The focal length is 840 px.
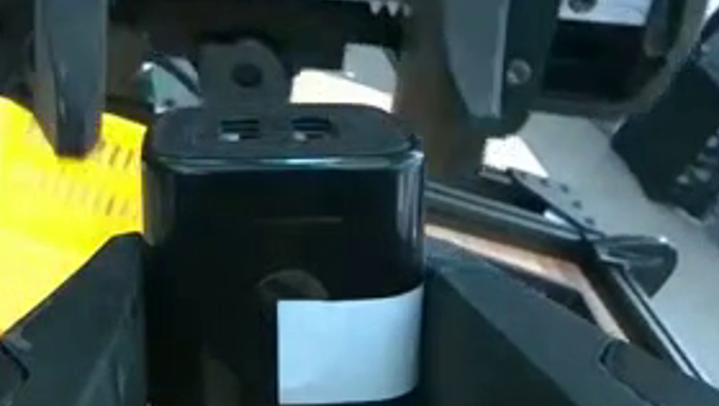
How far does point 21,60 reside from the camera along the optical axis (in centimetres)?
16.3

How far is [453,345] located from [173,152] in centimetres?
3.6

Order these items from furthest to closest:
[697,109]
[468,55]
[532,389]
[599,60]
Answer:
[697,109], [599,60], [468,55], [532,389]

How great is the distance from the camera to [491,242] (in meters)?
0.587

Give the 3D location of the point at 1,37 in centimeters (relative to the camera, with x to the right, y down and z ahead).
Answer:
(-7.4, -3.4, 16.1)

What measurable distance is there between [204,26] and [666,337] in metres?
0.466

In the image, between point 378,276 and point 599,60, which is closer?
point 378,276

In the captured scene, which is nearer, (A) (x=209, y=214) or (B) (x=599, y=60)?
(A) (x=209, y=214)

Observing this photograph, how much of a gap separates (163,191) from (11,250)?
22.8cm

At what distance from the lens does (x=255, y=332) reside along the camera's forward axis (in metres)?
0.094

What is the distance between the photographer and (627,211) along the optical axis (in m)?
3.198

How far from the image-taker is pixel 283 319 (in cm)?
9.4

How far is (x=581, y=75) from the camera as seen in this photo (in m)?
0.201

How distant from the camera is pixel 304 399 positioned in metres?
0.096

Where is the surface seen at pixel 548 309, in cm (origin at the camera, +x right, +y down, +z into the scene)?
(1.8, 1.0, 8.8)

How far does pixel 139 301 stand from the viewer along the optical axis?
0.088 meters

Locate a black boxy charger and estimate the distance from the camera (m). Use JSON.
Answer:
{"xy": [283, 304], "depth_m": 0.093}

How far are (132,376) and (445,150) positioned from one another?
0.091 m
